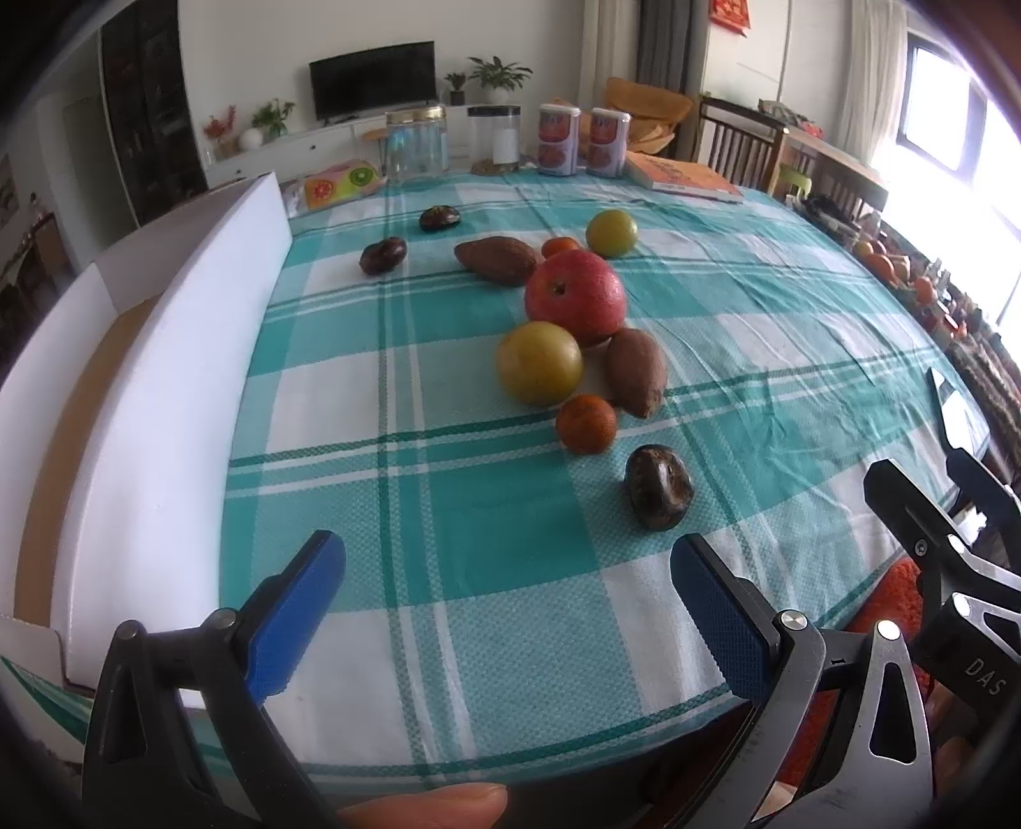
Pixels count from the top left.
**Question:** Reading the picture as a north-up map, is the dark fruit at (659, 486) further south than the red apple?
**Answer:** yes

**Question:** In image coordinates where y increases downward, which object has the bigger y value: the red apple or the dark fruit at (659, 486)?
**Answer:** the dark fruit

